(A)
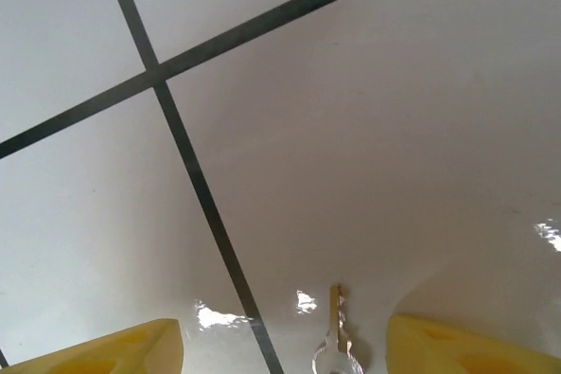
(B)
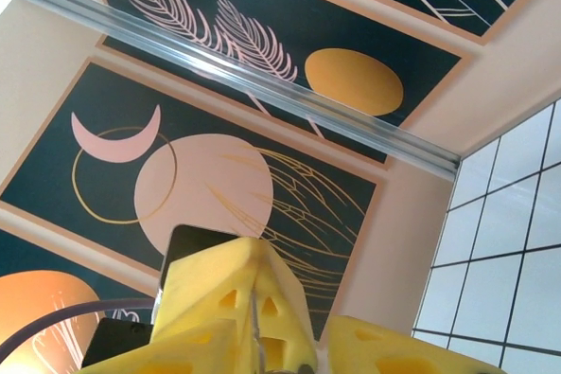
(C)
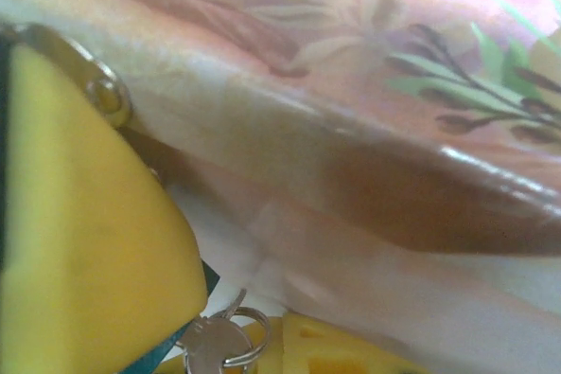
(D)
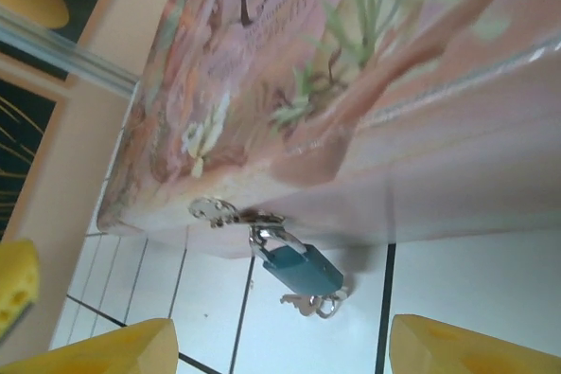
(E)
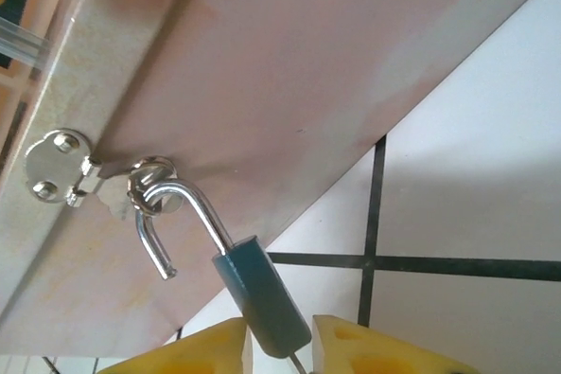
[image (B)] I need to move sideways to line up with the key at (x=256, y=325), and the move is 0.7 cm left.
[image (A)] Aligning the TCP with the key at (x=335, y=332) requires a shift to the right.
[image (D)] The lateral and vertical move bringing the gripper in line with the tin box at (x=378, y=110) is 1.7 cm right and 5.6 cm up.
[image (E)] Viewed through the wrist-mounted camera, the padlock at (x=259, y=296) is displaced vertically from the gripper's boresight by 1.4 cm up.
